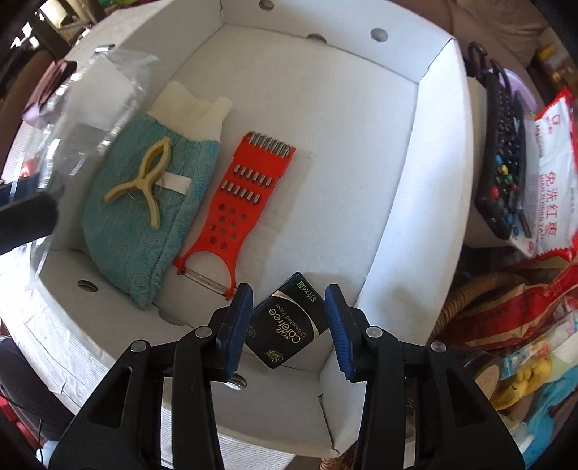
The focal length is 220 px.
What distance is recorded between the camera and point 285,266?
0.780 feet

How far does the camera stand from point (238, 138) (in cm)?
24.8

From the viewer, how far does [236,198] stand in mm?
238

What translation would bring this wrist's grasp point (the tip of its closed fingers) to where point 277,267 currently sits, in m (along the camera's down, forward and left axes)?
(0.001, 0.108, 0.012)

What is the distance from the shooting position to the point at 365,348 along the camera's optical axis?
0.237 feet

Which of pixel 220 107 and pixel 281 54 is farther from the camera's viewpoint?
pixel 281 54

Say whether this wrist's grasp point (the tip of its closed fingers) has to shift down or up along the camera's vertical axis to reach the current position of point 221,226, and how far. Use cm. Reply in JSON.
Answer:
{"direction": "up", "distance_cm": 4.3}

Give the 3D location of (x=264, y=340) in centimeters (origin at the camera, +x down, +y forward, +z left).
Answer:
(10.8, 20.6, 2.3)

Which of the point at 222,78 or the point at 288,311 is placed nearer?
the point at 288,311

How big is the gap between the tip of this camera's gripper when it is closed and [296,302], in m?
0.085

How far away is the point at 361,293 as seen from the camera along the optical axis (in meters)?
0.228

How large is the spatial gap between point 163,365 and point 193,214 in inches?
7.20

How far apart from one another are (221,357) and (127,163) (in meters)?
0.264

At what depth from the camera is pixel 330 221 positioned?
24.2 centimetres

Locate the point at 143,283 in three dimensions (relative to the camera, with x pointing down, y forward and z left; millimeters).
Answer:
(59, 218, 169)

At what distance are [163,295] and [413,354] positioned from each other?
25.6 cm

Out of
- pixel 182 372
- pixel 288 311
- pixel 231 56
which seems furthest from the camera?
pixel 231 56

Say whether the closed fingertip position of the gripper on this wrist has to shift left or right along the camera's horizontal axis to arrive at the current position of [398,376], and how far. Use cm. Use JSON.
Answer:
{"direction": "right", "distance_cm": 3.4}

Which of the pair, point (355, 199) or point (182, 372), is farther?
point (355, 199)

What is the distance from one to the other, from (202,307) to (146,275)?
0.253ft

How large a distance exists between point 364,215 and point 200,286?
203 millimetres

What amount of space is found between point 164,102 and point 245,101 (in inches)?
4.47

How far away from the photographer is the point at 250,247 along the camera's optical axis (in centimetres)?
23.8

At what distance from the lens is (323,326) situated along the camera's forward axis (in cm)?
20.8

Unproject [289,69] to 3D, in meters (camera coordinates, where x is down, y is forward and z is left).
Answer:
(-0.237, 0.261, -0.004)

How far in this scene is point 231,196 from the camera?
0.238 meters

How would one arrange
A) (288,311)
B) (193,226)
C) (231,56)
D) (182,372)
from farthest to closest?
(231,56) → (193,226) → (288,311) → (182,372)
